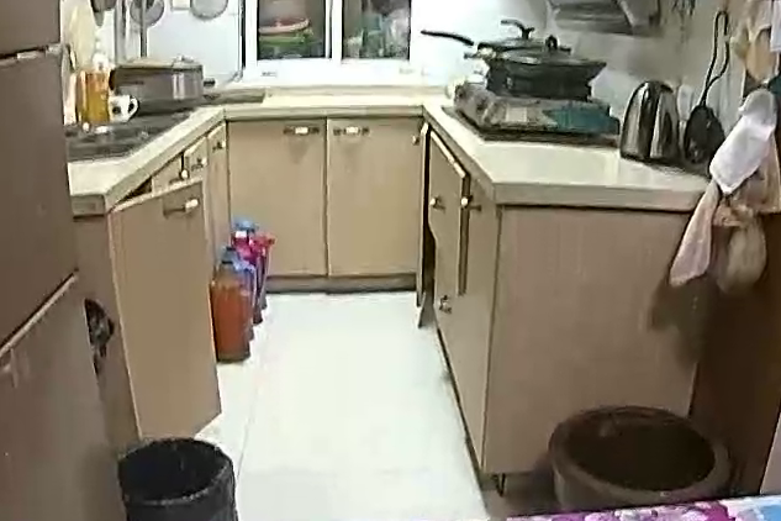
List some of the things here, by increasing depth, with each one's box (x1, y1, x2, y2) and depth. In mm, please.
white plastic bag: [712, 216, 766, 295], 1407 mm
black trash bin: [549, 406, 730, 511], 1676 mm
electric kettle: [619, 80, 680, 163], 1774 mm

